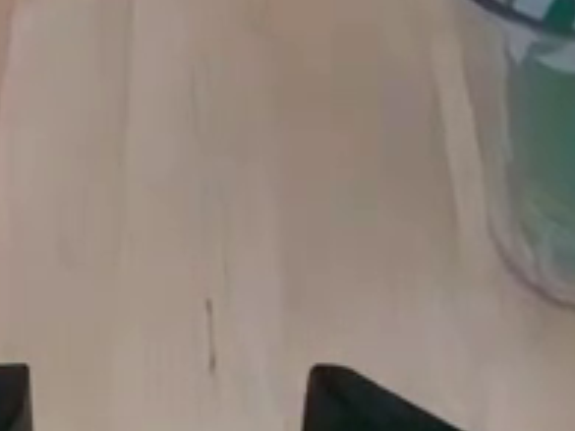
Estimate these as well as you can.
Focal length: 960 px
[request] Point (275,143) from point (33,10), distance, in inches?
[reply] roughly 5 in
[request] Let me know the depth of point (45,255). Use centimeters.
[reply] About 28 cm.
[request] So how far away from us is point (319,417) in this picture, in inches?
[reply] 4 in, roughly.
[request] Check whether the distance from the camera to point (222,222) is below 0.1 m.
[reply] No
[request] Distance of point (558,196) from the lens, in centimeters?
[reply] 22 cm.
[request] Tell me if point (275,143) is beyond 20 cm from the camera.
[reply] Yes
